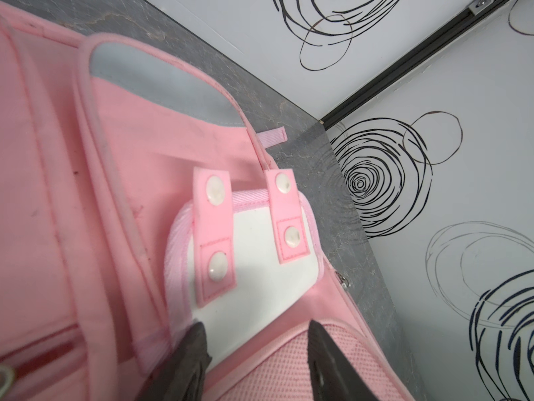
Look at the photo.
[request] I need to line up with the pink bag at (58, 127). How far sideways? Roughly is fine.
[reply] left: 9 centimetres
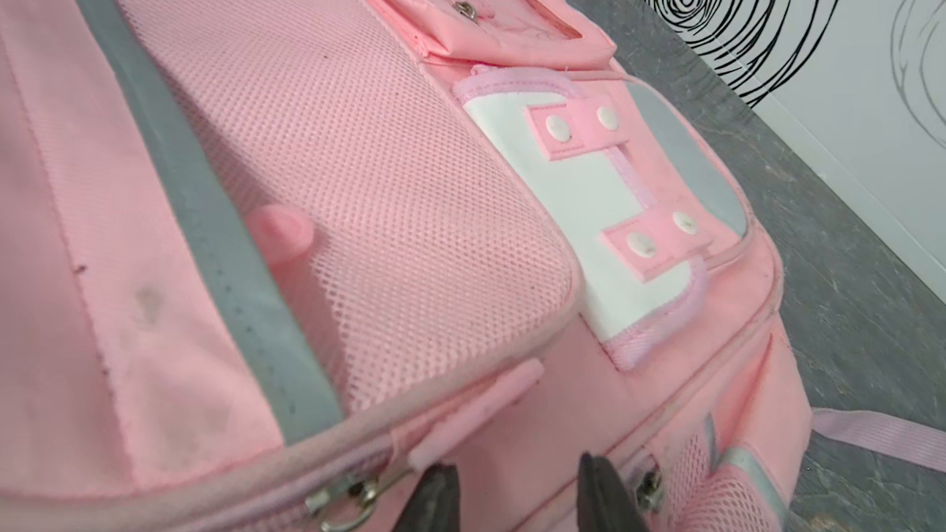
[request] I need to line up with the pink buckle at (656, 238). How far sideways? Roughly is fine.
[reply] right: 6 centimetres
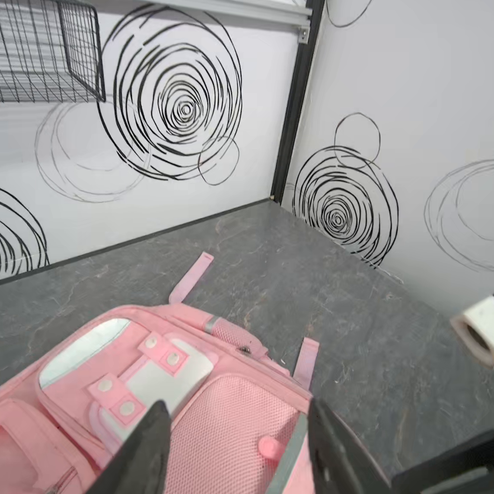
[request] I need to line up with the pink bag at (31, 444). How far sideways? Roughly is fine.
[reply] left: 18 centimetres
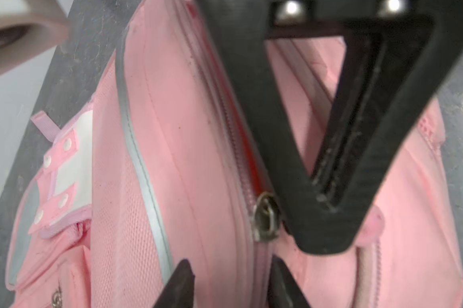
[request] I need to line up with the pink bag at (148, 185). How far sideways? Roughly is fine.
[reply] left: 4 centimetres
